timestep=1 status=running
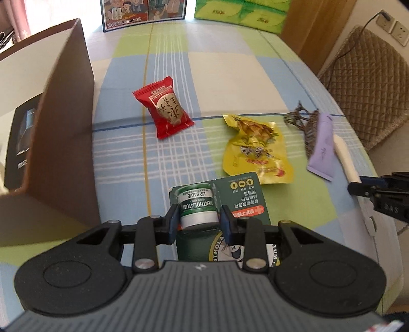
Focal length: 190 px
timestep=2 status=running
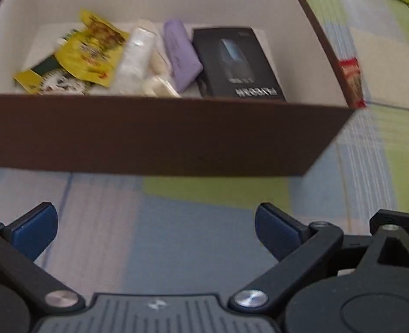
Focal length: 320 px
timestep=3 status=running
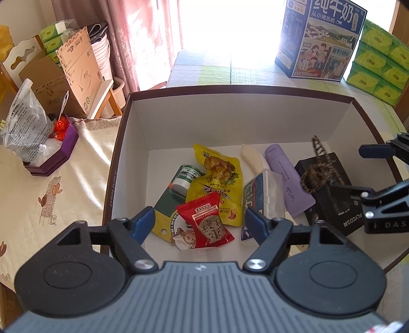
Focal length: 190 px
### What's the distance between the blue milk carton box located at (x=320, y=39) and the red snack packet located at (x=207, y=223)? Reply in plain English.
Around 19.1 in, point to point.

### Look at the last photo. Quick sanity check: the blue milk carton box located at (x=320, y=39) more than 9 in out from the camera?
Yes

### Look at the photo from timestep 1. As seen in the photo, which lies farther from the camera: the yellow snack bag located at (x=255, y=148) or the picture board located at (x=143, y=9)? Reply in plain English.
It's the picture board.

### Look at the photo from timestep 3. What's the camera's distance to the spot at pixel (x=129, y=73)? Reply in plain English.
51.8 in or so.

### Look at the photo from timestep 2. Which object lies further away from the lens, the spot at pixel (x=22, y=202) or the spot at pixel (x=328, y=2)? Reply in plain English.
Probably the spot at pixel (x=328, y=2).

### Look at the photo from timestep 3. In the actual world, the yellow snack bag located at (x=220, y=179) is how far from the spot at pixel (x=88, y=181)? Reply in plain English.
I get 21.1 in.

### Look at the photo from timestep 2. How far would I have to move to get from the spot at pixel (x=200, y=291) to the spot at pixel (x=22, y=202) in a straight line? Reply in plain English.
Around 7.2 in, point to point.

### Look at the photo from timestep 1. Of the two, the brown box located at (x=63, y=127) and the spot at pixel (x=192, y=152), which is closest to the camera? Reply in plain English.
Looks like the brown box located at (x=63, y=127).

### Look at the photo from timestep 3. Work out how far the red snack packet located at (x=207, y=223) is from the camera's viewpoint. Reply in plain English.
Its depth is about 8.0 in.

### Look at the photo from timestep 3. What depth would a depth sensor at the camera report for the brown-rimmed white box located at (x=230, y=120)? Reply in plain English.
About 10.1 in.

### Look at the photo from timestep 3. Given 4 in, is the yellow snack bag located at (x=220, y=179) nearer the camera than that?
No

